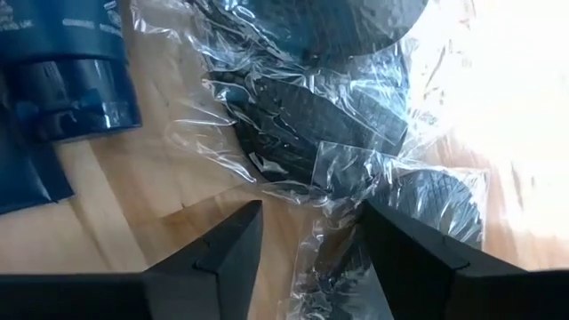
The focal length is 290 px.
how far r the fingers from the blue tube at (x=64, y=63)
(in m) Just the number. 0.086
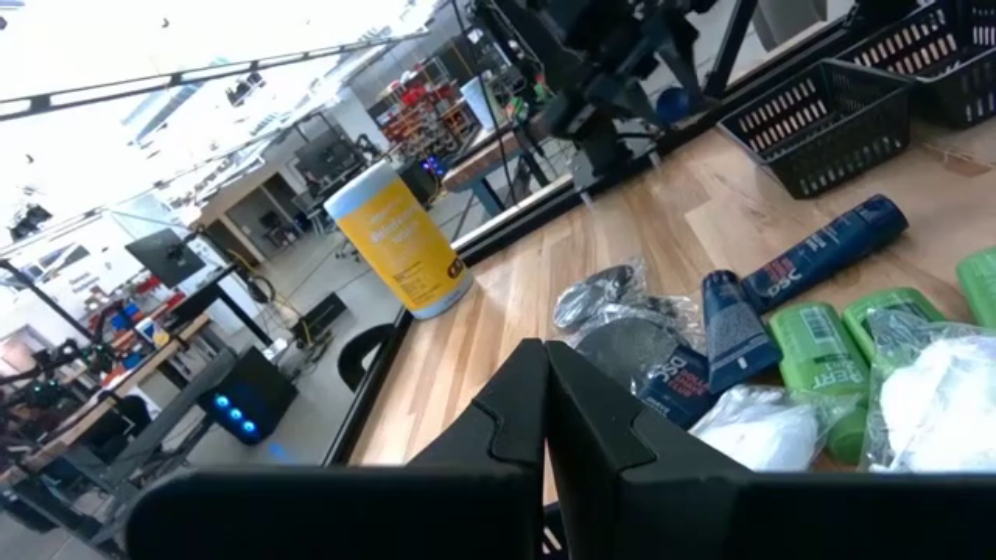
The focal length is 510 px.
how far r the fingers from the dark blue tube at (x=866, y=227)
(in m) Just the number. 0.313
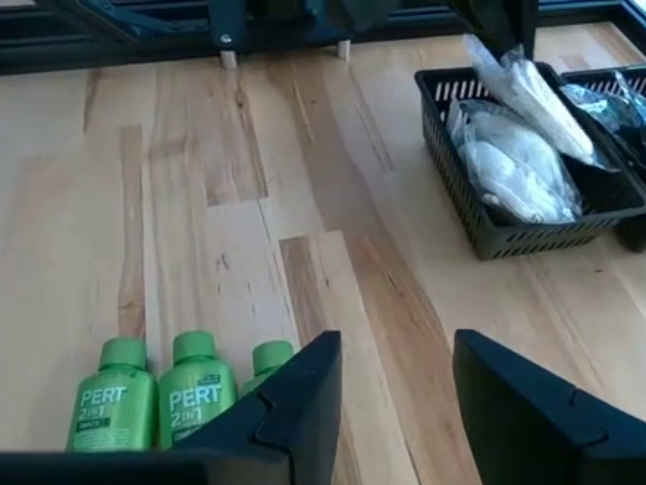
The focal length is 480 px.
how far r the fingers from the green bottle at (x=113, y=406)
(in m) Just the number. 0.185
